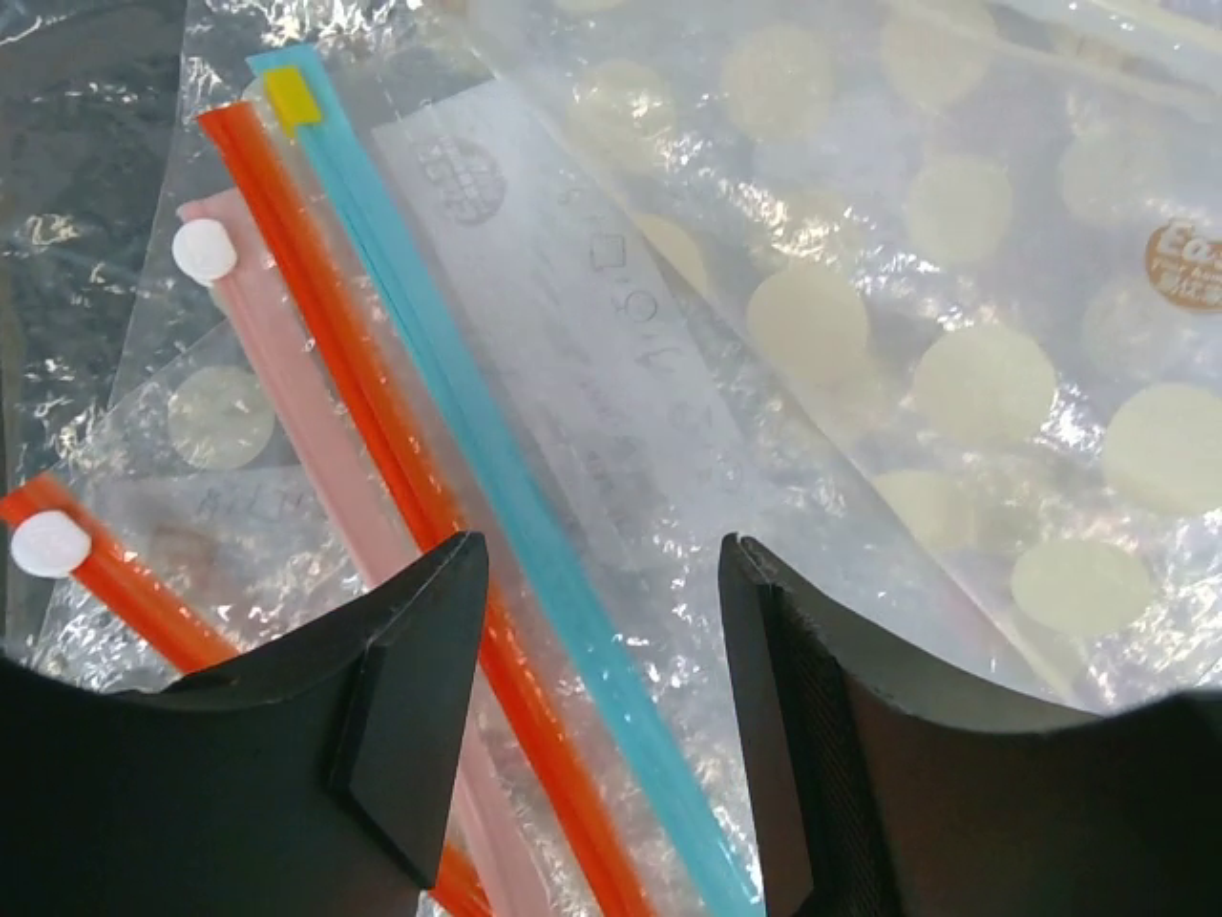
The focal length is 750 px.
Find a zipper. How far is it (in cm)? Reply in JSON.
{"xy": [363, 201], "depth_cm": 18.2}
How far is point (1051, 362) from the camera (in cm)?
20.8
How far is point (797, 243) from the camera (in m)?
0.201
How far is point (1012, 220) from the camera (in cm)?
20.4
